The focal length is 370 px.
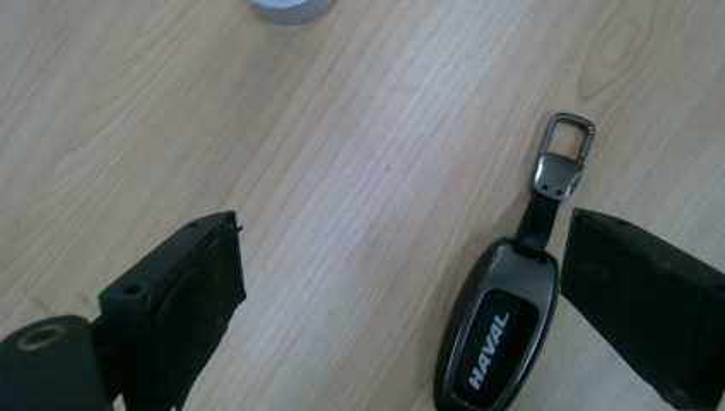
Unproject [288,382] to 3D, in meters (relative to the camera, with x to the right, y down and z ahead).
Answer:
(-0.039, 0.093, 0.194)

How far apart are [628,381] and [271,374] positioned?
0.568 feet

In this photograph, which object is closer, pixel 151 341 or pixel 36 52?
pixel 151 341

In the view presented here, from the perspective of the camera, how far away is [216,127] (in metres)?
0.207

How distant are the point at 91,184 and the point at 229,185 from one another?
88 mm

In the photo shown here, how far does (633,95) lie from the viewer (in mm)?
177

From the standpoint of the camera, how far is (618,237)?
0.078 metres

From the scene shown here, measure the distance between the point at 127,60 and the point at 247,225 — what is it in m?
0.124

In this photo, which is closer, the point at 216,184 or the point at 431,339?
the point at 431,339

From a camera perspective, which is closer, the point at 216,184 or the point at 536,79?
the point at 536,79

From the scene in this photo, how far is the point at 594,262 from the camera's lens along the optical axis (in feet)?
0.281

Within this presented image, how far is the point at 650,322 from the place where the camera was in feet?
0.230

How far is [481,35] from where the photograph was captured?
18.9 cm

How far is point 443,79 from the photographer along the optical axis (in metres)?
0.191

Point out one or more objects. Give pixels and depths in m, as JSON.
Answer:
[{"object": "key fob", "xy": [495, 338], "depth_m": 0.164}]

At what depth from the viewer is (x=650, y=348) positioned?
0.230 ft

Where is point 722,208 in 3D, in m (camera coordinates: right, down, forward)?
(0.164, 0.001, 0.168)

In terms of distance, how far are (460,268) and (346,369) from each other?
7.8cm
